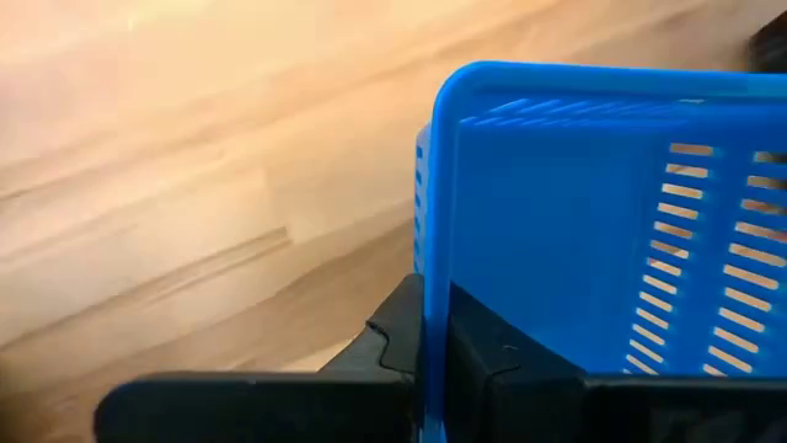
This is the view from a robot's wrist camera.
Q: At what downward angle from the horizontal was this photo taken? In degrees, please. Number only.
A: 85
